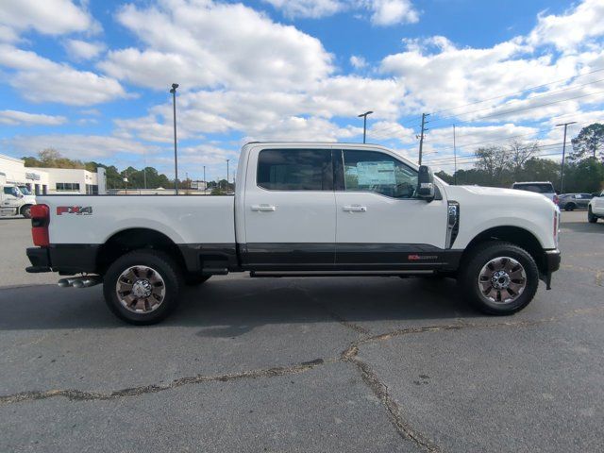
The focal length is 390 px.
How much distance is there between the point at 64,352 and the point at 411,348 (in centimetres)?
337

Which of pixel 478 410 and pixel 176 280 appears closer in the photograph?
pixel 478 410

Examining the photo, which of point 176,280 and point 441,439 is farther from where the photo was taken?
point 176,280

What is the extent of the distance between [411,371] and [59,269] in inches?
156

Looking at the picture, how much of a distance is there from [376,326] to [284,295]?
5.54 ft

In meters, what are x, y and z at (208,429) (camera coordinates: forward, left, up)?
(2.53, 0.61, -1.33)

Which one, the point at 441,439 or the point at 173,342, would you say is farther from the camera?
the point at 173,342

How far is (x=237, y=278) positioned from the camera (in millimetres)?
6855

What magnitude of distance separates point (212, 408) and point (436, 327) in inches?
104

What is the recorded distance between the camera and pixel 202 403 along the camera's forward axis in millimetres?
2836

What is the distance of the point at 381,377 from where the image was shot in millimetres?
3207

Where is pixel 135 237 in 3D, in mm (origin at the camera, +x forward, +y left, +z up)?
(4648, 2007, -131)

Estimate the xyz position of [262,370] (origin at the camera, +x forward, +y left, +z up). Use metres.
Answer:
(3.33, 0.34, -1.24)

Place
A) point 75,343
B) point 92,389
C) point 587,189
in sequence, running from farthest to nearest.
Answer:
point 587,189 → point 75,343 → point 92,389

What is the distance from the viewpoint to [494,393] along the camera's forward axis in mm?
2939

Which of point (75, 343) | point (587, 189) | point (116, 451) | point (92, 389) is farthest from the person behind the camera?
point (587, 189)

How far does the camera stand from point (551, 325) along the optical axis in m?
4.37

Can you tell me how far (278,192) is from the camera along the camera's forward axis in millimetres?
4477

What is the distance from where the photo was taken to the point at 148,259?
438 centimetres

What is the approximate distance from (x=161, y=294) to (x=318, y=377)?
2.17 m

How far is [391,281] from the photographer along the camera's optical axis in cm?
651

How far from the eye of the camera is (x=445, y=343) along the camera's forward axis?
389cm

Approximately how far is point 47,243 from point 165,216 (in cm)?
135
